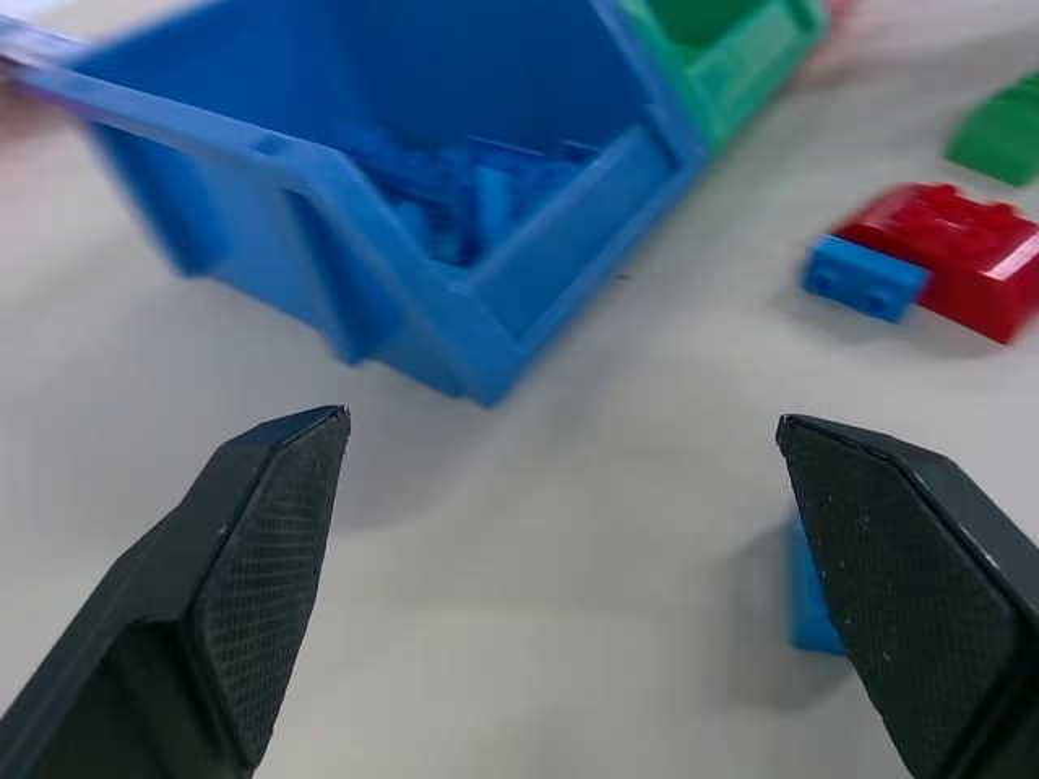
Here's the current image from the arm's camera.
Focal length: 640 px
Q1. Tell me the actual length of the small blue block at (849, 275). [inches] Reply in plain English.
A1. The real-world length of the small blue block at (849, 275) comes to approximately 1.3 in.

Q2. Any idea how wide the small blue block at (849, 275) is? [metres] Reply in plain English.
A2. The small blue block at (849, 275) is roughly 0.017 m across.

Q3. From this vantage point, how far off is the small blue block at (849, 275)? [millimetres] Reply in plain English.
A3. The depth of the small blue block at (849, 275) is 197 mm.

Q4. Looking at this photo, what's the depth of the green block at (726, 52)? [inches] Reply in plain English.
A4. The green block at (726, 52) lies at roughly 9.2 in from the camera.

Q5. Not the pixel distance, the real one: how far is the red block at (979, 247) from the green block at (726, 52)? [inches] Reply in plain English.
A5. The segment joining the red block at (979, 247) and the green block at (726, 52) has a length of 4.5 in.

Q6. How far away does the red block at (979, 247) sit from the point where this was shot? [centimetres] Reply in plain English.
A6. Measured from the camera, the red block at (979, 247) is 18.2 cm away.

